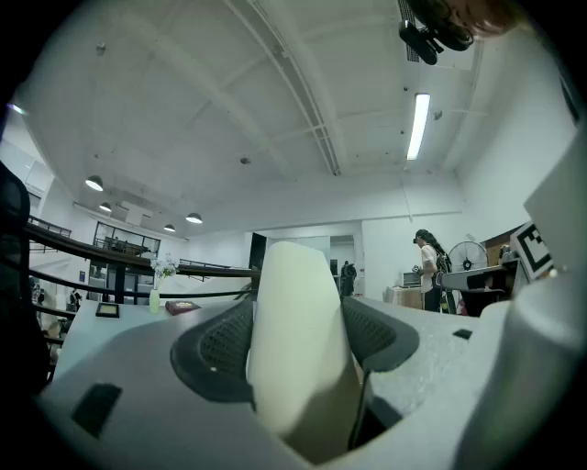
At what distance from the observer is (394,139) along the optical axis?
1956 millimetres

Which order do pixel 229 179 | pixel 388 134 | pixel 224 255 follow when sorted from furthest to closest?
1. pixel 224 255
2. pixel 229 179
3. pixel 388 134

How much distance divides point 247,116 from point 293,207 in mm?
2216

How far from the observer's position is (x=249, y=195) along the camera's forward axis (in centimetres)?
416.7

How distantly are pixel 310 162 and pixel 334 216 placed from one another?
1414 millimetres

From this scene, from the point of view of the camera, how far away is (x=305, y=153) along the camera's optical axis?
9.247 ft

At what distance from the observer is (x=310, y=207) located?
127.41 inches

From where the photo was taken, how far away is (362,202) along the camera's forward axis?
2737 millimetres

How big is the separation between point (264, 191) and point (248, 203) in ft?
2.17

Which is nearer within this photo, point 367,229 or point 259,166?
point 367,229

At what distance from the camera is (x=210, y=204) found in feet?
15.46

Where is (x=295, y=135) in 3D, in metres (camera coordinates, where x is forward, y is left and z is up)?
(2.335, 0.003, 1.871)

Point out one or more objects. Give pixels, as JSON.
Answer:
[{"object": "block", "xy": [296, 340]}]

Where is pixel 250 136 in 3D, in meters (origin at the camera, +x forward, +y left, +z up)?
(2.226, 0.853, 1.817)

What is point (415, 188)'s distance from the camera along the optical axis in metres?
2.27

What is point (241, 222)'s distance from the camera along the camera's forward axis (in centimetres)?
404.6

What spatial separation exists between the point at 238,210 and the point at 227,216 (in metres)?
0.50

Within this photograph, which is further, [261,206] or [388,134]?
[261,206]
